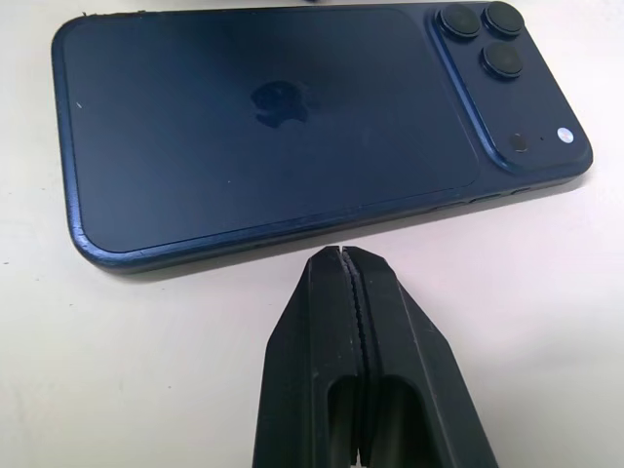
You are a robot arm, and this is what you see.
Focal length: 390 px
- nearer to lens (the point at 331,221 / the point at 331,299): The point at 331,299
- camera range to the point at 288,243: 11.2 cm
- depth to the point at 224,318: 10.3 cm
